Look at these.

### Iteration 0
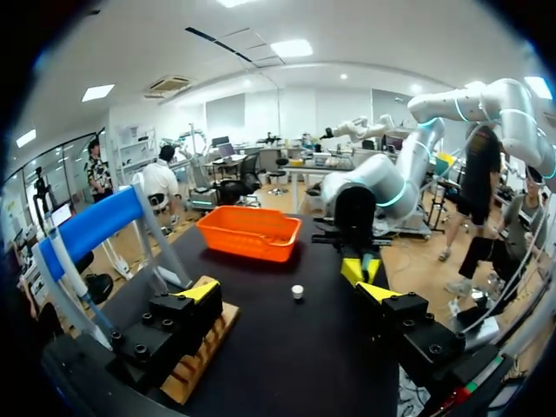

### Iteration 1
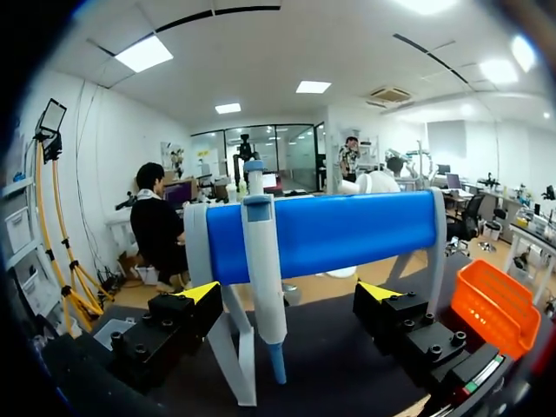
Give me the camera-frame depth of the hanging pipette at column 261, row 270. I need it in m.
Approx. 0.12 m.

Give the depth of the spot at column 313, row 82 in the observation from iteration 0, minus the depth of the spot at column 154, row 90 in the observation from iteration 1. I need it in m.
1.98 m.

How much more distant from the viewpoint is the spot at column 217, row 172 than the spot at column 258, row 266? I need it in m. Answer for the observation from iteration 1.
Approx. 5.24 m.

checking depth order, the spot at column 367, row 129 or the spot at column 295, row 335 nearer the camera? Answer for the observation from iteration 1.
The spot at column 295, row 335.

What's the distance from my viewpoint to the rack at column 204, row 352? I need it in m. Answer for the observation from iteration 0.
Approx. 0.23 m.

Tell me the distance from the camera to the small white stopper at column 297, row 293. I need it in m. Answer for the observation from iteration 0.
Approx. 0.36 m.

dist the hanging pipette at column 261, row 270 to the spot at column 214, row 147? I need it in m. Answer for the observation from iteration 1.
Approx. 5.91 m.

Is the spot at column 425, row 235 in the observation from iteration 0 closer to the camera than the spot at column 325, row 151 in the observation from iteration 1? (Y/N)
Y.

